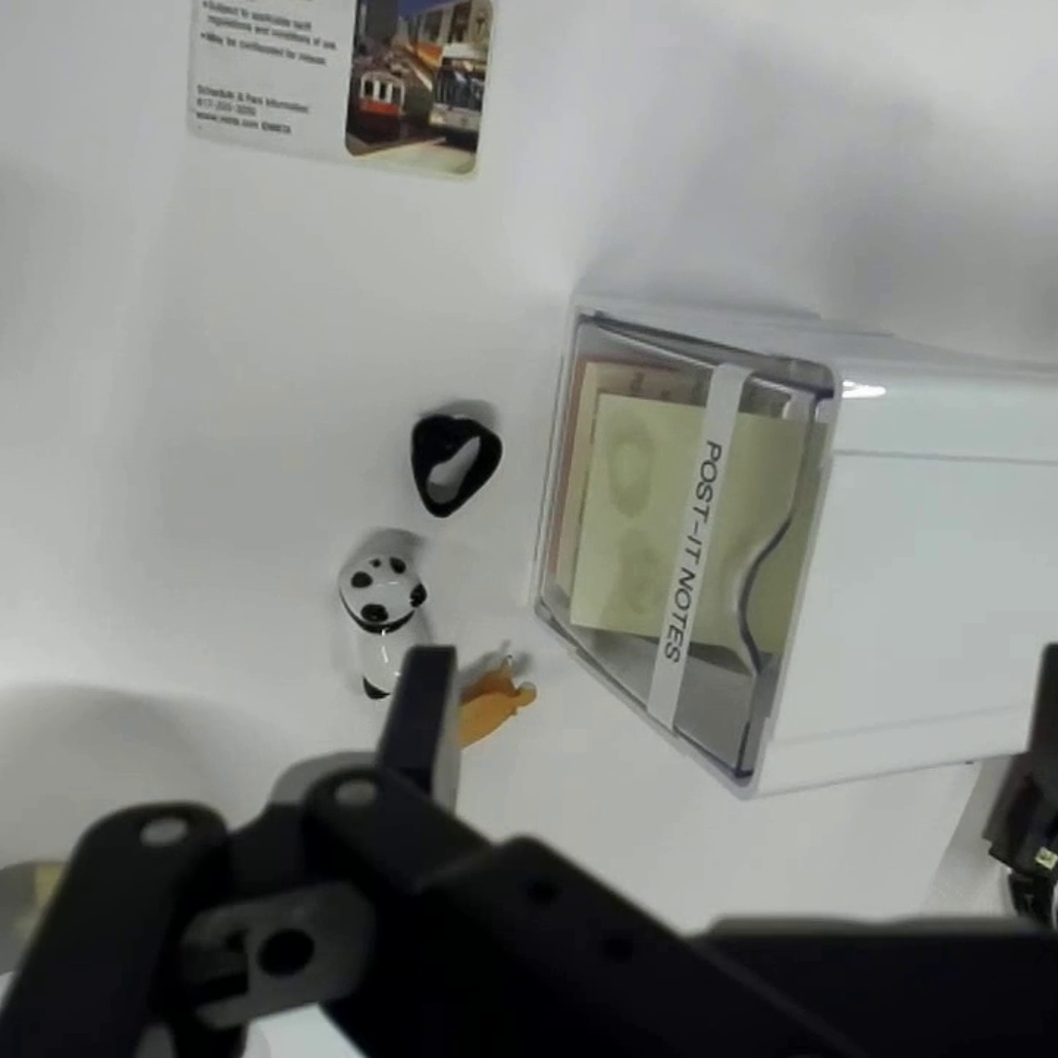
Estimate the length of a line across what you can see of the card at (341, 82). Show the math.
Physical span ≈ 8.4 cm
Edge pixels: (189, 77), (486, 88)
Span in pixels = √((486 − 189)² + (88 − 77)²) = 297 px
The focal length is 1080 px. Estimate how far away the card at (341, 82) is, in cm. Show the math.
Depth = focal length × physical span ÷ span in pixels = 1080 × 8.4 ÷ 297 = 30.5 cm
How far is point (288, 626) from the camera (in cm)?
35.1
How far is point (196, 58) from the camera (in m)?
0.284
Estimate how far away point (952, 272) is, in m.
0.424
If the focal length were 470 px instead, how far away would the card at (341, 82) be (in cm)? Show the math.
Depth = focal length × physical span ÷ span in pixels = 470 × 8.4 ÷ 297 = 13.3 cm
